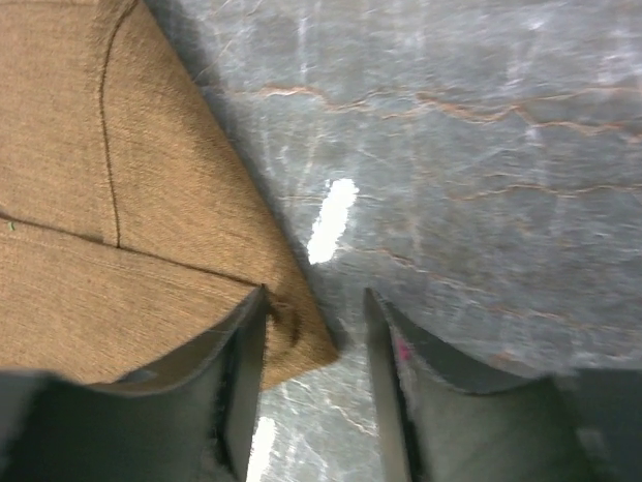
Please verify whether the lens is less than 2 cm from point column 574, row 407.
nope
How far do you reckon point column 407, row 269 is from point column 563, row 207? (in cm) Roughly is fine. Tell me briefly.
Just about 5 cm.
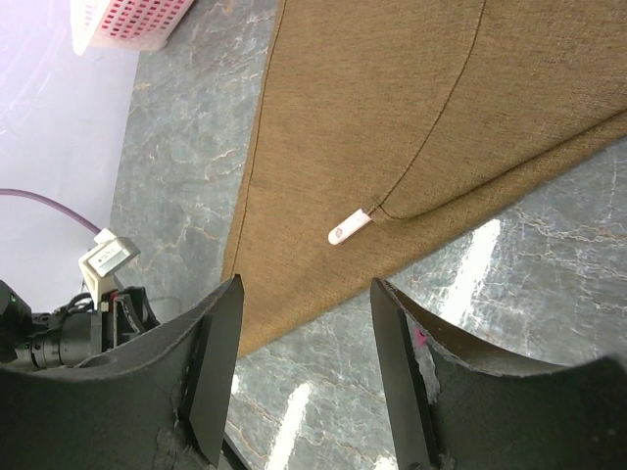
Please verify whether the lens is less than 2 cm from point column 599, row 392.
nope
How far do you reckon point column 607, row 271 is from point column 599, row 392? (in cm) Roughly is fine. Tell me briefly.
Just about 19 cm.
